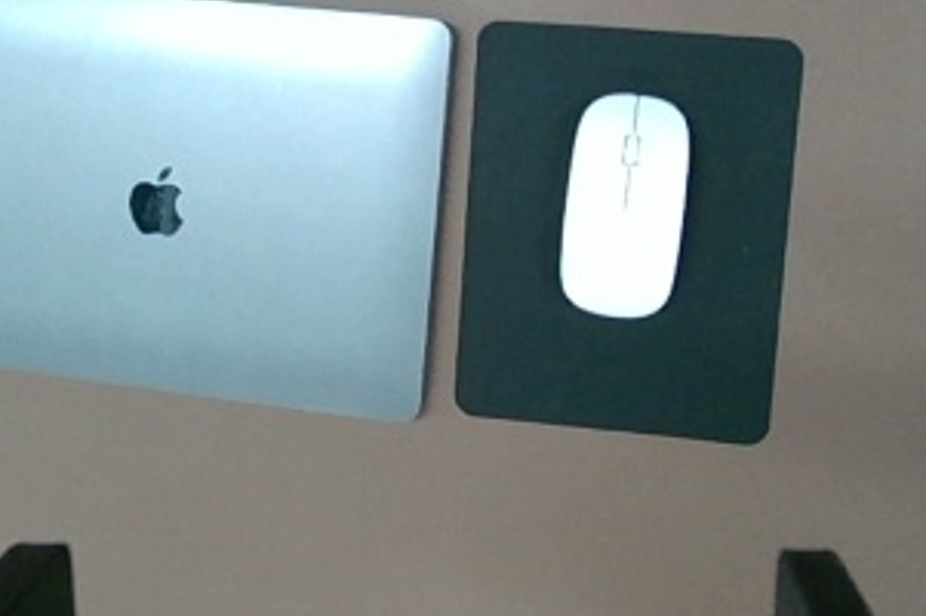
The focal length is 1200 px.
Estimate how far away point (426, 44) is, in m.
0.605
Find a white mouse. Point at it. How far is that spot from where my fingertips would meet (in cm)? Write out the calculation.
Where the fingertips would meet: at (424, 612), depth ≈ 16.4 cm
White mouse: at (629, 149), depth ≈ 59.9 cm
Ahead = object depth − fingertip depth = 59.9 − 16.4 = 43.5 cm
Right of the fingertips ≈ 7.5 cm
Down from the fingertips ≈ -6.8 cm
Distance = √(ahead² + right² + down²) = √(43.5² + 7.5² + (-6.8)²) = 44.7 cm
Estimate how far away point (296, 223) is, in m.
0.624
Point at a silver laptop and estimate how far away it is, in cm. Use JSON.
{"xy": [158, 192], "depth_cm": 63.3}
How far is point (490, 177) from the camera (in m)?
0.618
